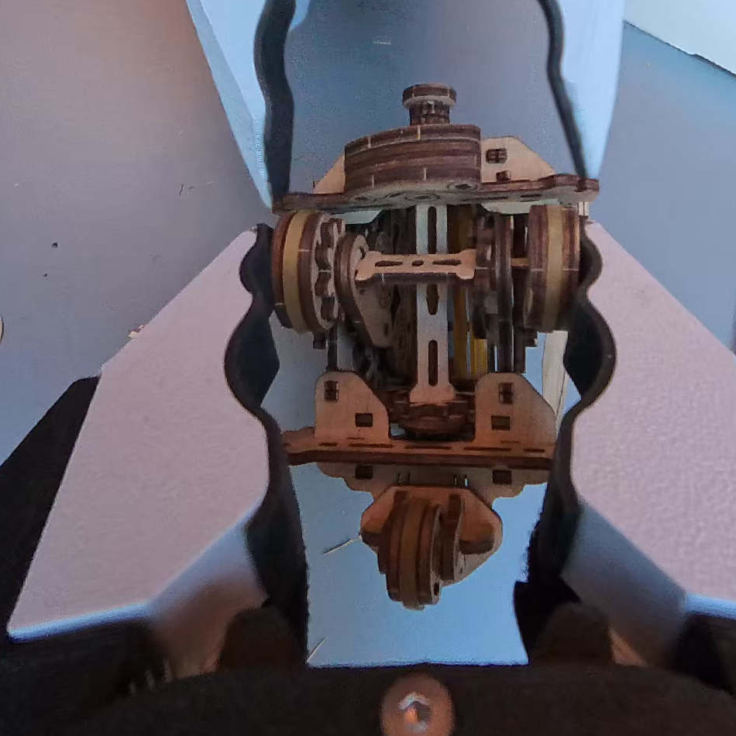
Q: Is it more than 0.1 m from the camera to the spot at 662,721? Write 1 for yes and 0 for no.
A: 0
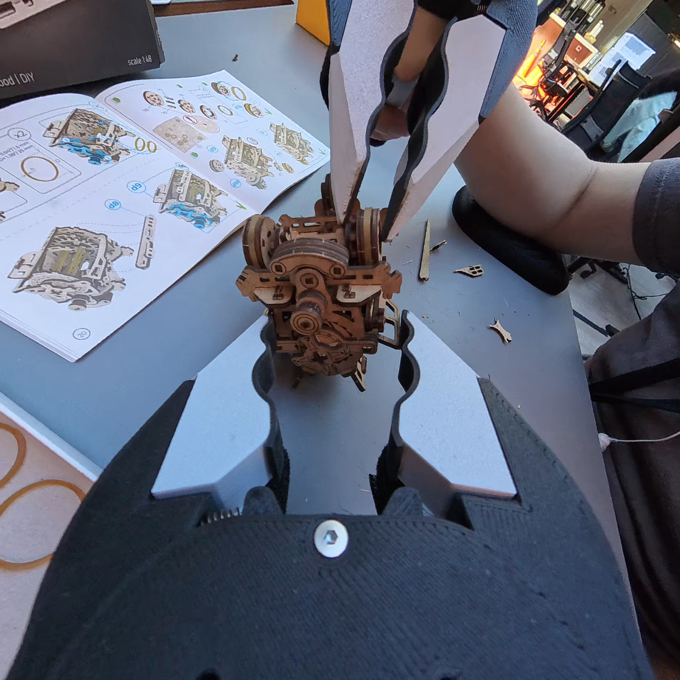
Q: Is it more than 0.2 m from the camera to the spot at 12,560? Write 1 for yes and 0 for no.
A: 0
